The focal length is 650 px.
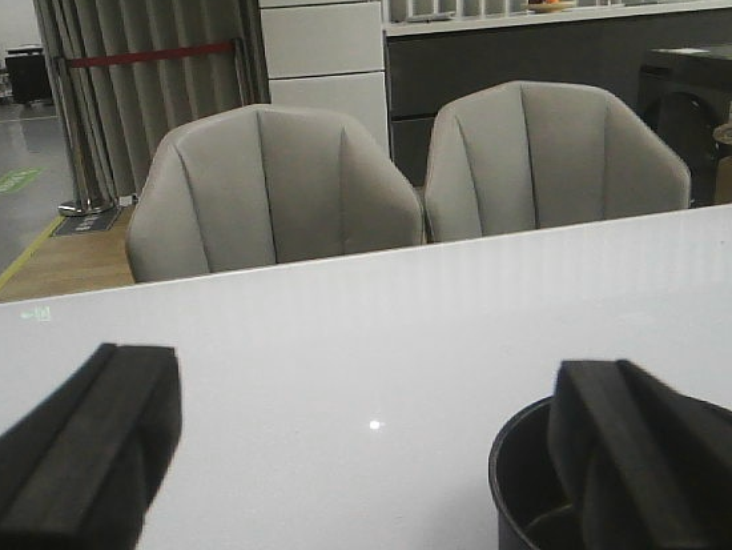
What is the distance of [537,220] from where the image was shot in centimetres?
124.6

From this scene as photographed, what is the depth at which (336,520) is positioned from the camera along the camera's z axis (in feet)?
1.51

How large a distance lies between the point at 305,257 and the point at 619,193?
584 mm

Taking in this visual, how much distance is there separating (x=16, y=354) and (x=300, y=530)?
1.387 feet

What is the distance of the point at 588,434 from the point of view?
0.10 m

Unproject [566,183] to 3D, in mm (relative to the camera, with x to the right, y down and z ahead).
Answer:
(376, -173, 1220)

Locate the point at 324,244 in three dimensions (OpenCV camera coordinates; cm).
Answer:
(-7.5, -5.5, 116.5)

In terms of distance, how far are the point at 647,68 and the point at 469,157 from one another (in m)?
1.44

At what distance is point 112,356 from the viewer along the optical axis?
10.5cm

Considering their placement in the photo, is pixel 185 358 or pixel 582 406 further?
pixel 185 358

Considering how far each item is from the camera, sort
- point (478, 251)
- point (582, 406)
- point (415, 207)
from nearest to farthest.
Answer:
point (582, 406) → point (478, 251) → point (415, 207)

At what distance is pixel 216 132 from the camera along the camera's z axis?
111.9 centimetres

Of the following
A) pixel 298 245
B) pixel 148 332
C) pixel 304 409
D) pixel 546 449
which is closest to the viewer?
pixel 546 449

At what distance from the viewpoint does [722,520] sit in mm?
75

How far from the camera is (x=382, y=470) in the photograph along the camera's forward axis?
50.3 cm

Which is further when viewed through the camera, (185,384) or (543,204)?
(543,204)

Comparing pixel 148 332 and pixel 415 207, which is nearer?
pixel 148 332

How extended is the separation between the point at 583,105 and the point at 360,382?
2.720 feet

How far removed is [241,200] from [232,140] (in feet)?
0.34

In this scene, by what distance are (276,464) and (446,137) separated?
30.97 inches

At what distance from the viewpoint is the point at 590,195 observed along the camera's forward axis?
47.76 inches

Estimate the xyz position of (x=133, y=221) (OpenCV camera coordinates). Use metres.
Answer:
(-0.363, -0.084, 1.025)

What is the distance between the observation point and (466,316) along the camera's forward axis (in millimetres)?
722
